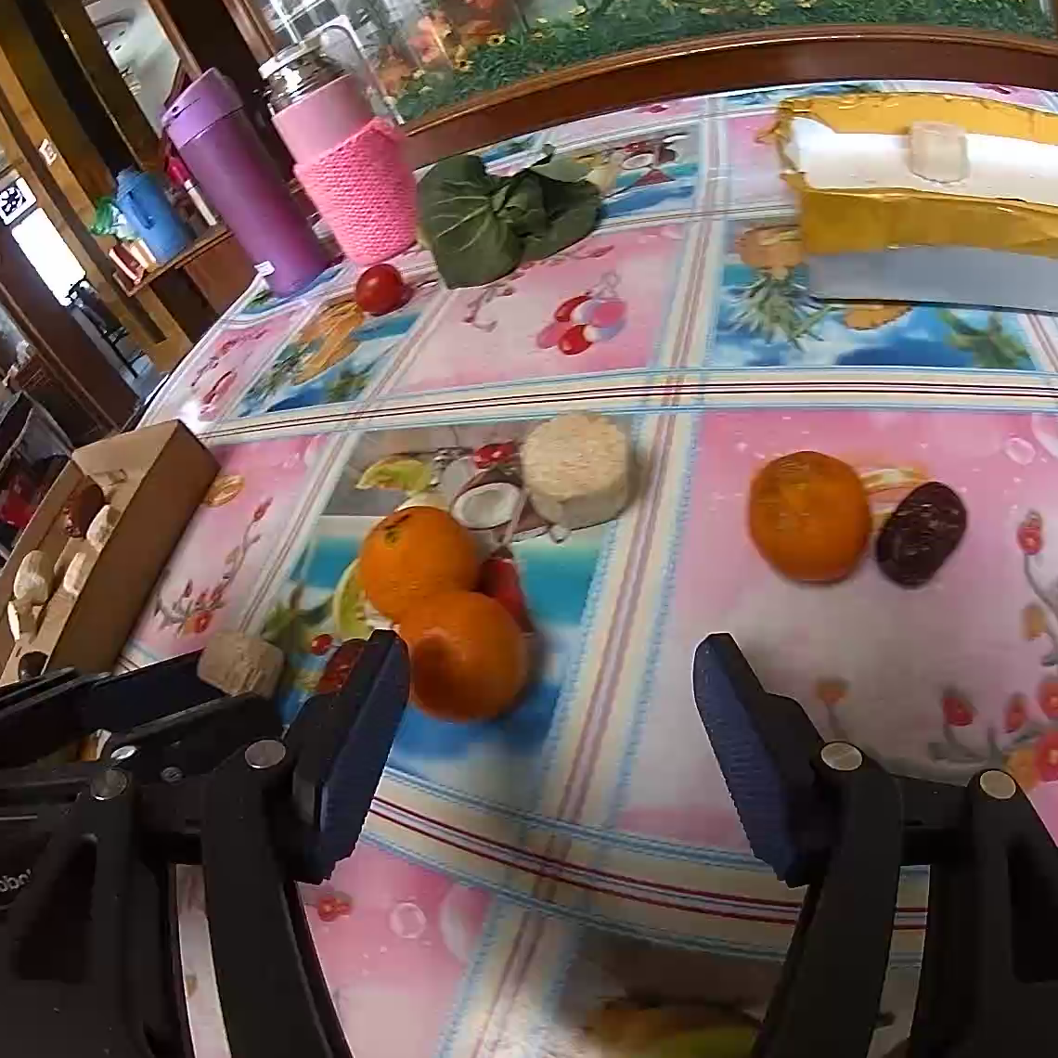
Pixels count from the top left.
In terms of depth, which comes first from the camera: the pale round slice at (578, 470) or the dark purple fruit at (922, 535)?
dark purple fruit
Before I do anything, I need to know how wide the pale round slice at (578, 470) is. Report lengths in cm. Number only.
3.1
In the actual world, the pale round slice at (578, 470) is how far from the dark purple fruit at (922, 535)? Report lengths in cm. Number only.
9.2
